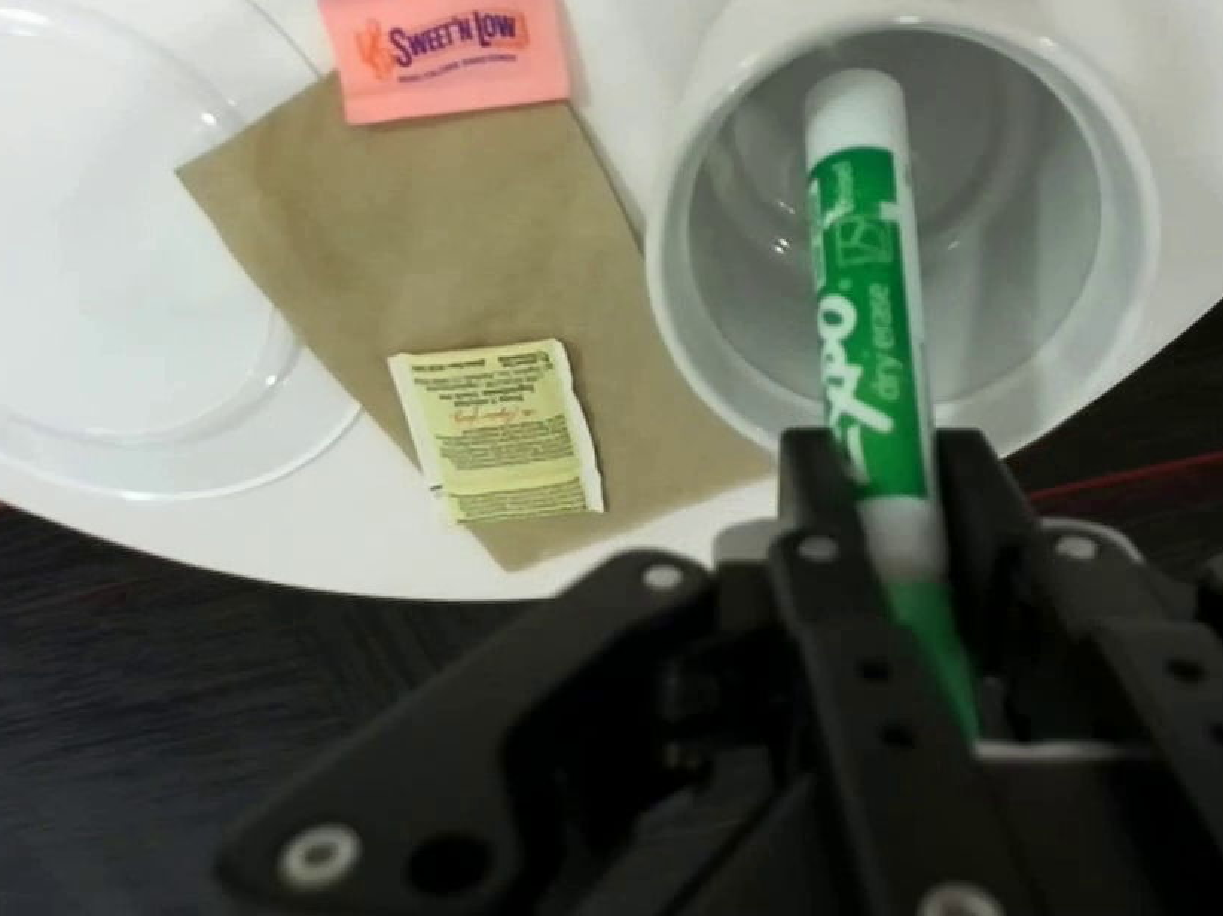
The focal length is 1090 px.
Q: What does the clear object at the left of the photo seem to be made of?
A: It seems to be made of clear plastic.
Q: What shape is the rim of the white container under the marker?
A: Round
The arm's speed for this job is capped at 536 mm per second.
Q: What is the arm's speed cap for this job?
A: 536 mm per second
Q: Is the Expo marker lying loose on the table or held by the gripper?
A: Held by the gripper
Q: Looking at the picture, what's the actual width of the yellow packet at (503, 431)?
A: 5.6cm.
